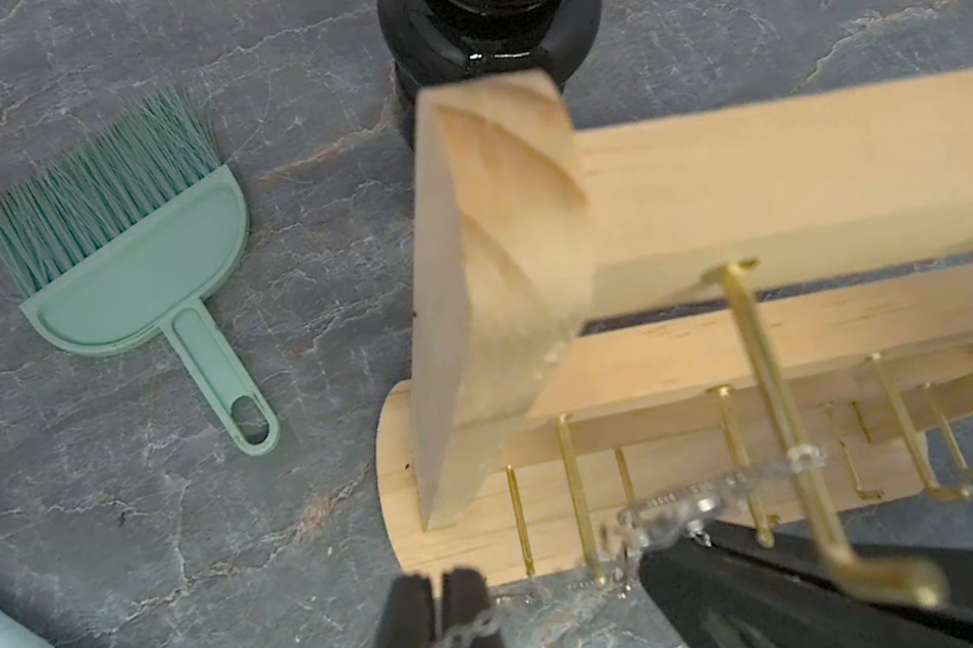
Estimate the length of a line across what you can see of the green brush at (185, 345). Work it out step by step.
Actual span ≈ 18.9 cm
Opposite edges: (74, 149), (248, 454)
Apparent span = √((248 − 74)² + (454 − 149)²) = 351 px
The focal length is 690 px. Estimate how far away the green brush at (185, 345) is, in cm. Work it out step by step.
Depth = focal length × actual span / apparent span = 690 × 18.9 / 351 = 37.2 cm
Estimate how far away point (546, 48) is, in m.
0.30
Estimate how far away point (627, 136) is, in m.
0.07
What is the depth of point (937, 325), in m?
0.17
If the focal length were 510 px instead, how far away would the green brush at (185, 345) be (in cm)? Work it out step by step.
Depth = focal length × actual span / apparent span = 510 × 18.9 / 351 = 27.5 cm
